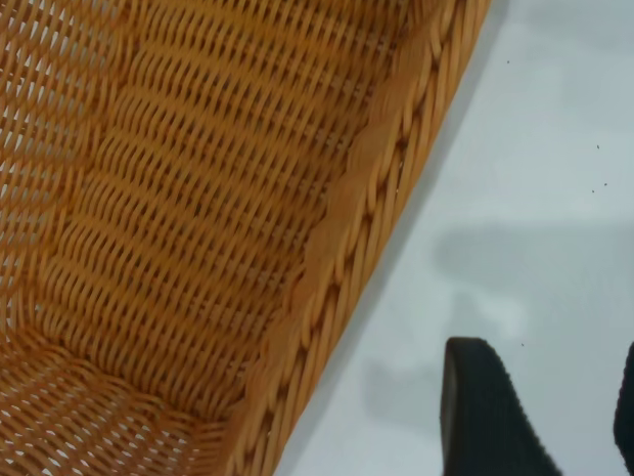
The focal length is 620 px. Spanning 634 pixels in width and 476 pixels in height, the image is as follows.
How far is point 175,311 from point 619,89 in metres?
0.219

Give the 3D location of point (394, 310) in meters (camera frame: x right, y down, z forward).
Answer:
(0.035, 0.033, 0.285)

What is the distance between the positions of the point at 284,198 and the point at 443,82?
109 mm

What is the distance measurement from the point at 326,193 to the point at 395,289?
0.053 meters

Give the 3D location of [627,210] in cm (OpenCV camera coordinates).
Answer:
(12.9, -1.1, 26.3)

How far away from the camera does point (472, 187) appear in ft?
0.909

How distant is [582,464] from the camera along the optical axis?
0.266 metres

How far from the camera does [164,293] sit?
11.73 inches

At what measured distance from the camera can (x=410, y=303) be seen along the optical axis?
283 mm

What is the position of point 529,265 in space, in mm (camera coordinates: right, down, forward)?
(92, 12, 271)

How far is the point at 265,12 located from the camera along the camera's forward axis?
28.7 centimetres

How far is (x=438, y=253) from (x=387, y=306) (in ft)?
0.110

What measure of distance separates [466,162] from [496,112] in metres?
0.025

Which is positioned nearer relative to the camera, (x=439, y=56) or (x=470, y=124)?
(x=439, y=56)

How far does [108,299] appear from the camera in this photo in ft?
1.004

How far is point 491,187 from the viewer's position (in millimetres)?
275

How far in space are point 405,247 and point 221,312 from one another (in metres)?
0.091

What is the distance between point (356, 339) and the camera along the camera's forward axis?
0.288m

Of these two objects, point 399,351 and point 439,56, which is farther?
point 399,351

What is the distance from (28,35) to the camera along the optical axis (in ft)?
0.882

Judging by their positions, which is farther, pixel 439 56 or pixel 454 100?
pixel 454 100
